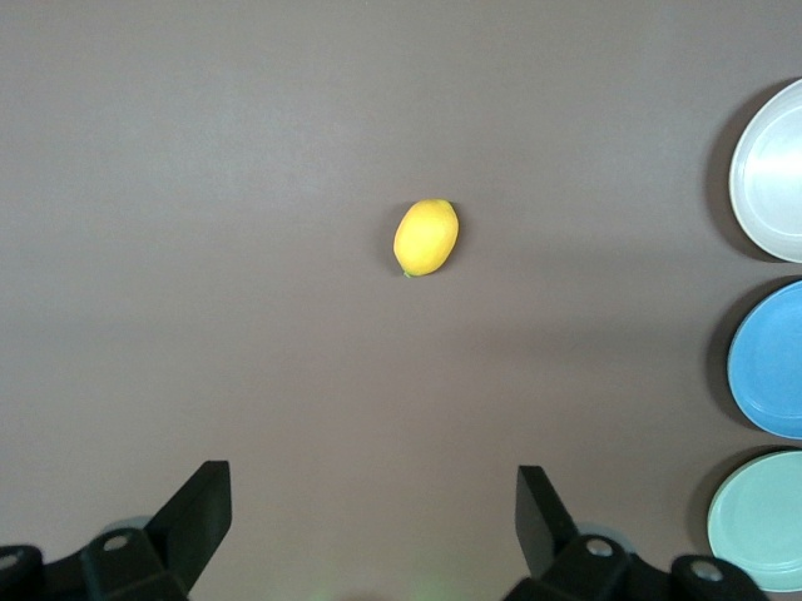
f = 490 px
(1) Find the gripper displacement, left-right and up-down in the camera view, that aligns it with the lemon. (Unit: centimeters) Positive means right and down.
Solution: (3.6, -11.5)
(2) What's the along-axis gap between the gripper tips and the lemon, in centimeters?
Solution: 35.1
